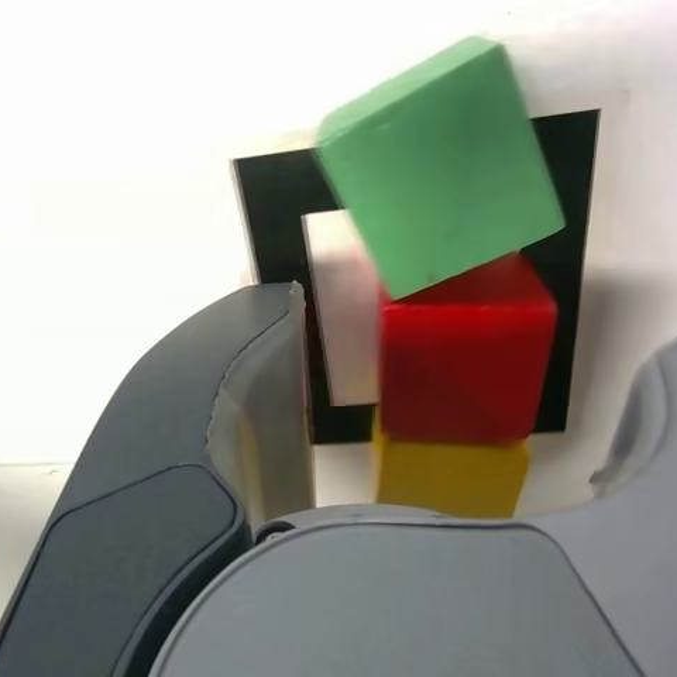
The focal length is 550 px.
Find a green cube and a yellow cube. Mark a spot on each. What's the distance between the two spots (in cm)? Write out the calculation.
Green cube: at (433, 162), depth ≈ 11.3 cm
Yellow cube: at (461, 480), depth ≈ 15.2 cm
Offset across the image ≈ 7.7 cm
Depth offset = 15.2 - 11.3 = 3.9 cm
Distance = √(offset across the image² + depth offset²) = √(7.7² + 3.9²) = 8.6 cm
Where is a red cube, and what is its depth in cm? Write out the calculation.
Location: (464, 342)
Opposite edges: (381, 349), (550, 349)
Apparent span = 550 - 381 = 169 px
Real span ≈ 4.0 cm
Depth = focal length × real span / apparent span = 550 × 4.0 / 169 = 13.0 cm
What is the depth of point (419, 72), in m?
0.12
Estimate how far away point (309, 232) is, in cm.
16.4
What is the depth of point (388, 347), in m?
0.14
